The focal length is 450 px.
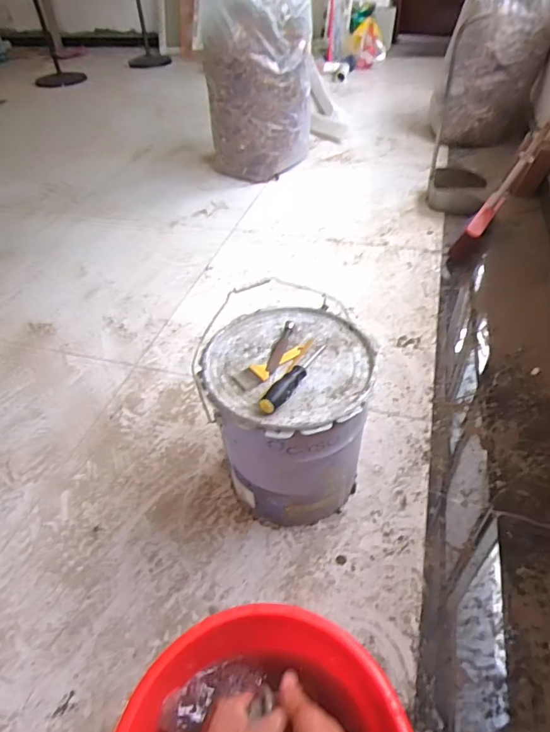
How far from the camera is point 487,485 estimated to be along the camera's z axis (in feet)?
3.041

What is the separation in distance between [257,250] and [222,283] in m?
0.229

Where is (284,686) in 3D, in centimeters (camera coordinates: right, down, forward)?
(1.1, 34.8, 49.1)

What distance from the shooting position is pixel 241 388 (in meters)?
0.730

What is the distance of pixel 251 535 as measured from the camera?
0.876 metres

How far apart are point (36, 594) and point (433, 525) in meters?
0.747

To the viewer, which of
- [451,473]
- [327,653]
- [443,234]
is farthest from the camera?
[443,234]

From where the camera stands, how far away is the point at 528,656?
71.2 centimetres

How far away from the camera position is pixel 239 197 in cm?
195.1

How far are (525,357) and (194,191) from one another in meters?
1.609

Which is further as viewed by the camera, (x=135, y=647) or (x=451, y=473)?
(x=451, y=473)

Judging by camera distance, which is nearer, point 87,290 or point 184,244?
point 87,290

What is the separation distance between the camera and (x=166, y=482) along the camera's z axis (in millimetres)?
976

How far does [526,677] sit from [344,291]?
1.031 m

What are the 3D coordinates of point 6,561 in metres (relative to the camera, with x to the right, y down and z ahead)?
(-0.512, 0.373, 0.862)

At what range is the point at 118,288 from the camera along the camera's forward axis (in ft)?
5.038

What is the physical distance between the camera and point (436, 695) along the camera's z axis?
682mm

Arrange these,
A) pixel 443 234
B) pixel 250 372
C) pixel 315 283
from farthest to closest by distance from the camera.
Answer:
1. pixel 443 234
2. pixel 315 283
3. pixel 250 372

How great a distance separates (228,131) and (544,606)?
6.592 ft

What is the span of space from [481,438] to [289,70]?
1670 millimetres

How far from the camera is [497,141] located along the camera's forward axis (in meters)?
2.166

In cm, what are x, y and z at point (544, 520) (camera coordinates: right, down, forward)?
(51.9, 29.7, 87.1)

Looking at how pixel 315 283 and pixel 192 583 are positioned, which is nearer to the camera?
pixel 192 583
